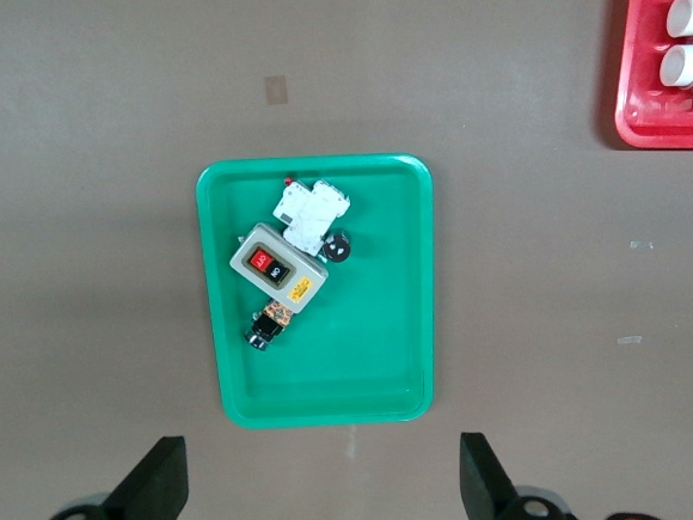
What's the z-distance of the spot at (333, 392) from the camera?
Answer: Somewhere near 608 mm.
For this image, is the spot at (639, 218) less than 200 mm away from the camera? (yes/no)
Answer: No.
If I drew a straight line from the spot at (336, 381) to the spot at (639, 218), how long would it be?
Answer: ~429 mm
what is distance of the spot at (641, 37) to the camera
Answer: Its depth is about 501 mm.
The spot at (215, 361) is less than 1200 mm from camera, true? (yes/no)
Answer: Yes.
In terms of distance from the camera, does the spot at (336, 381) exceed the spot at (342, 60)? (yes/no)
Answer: Yes.
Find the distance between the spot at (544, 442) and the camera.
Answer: The camera is 628 mm from the spot at (544, 442).
